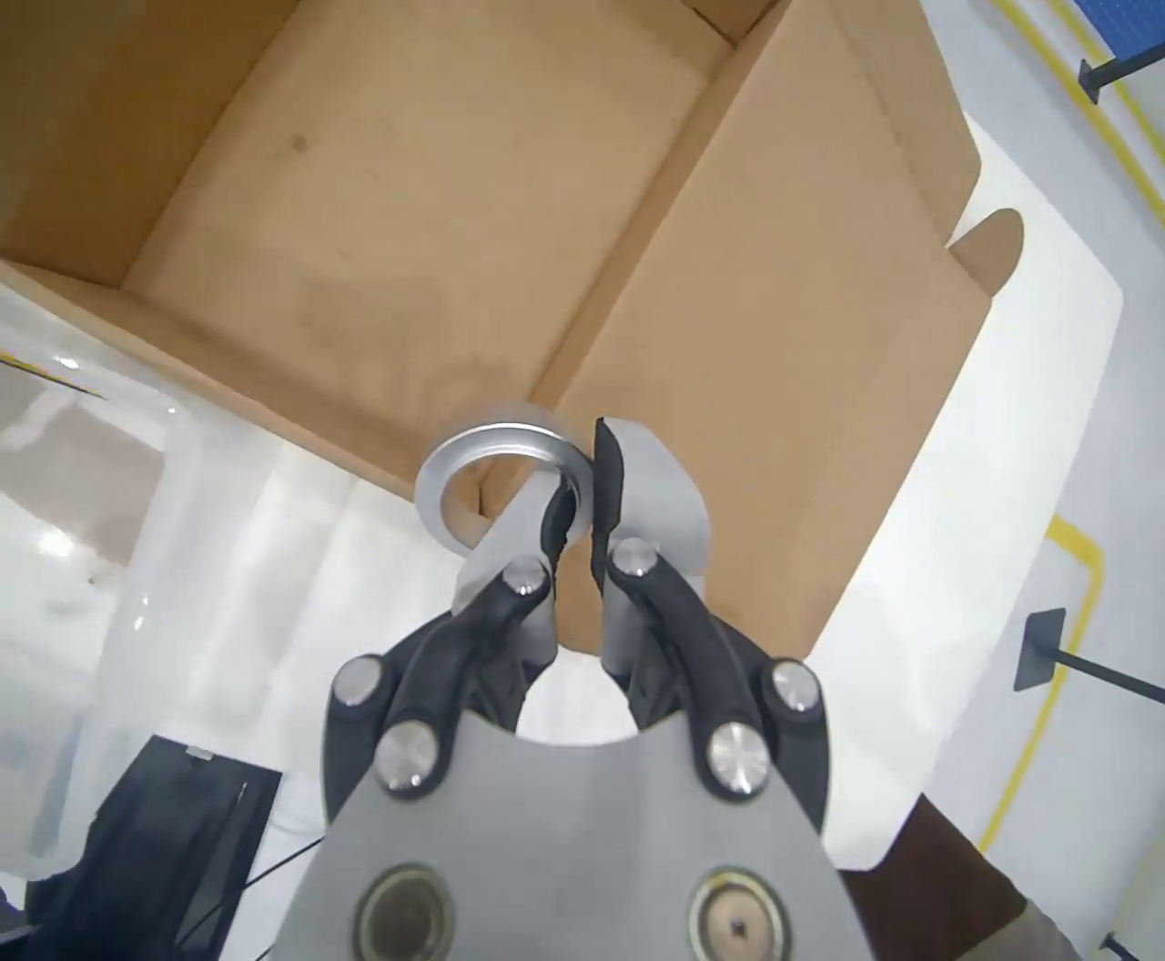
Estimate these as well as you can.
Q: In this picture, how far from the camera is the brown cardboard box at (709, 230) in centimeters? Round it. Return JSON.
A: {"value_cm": 20}
